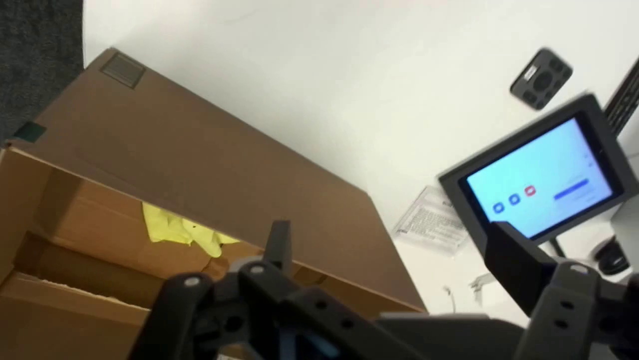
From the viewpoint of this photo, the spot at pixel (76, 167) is 282 millimetres away.
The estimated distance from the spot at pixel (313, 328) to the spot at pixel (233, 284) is 40 millimetres.
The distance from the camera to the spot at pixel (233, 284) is 114 millimetres.
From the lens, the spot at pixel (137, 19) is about 427 millimetres away.
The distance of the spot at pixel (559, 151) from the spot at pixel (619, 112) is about 109 millimetres.
